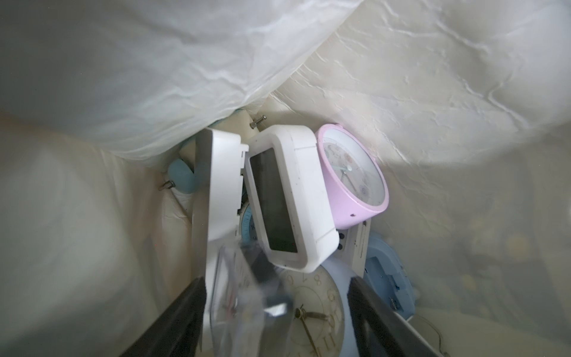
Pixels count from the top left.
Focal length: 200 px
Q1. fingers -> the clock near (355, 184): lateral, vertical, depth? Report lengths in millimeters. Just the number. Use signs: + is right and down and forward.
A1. 63, -7, 83

